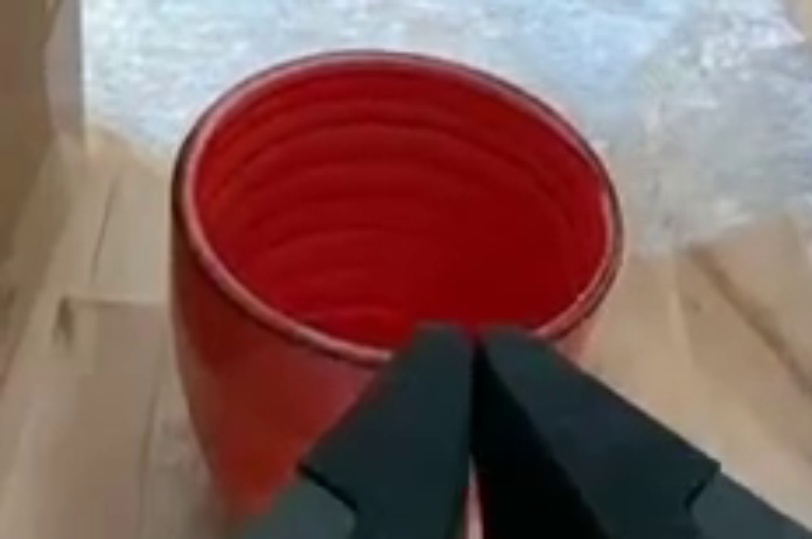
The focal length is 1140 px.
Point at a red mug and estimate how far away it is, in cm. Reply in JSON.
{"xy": [393, 250], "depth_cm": 26.6}
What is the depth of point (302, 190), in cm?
25.1
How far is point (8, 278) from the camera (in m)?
0.29
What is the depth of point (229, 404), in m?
0.23
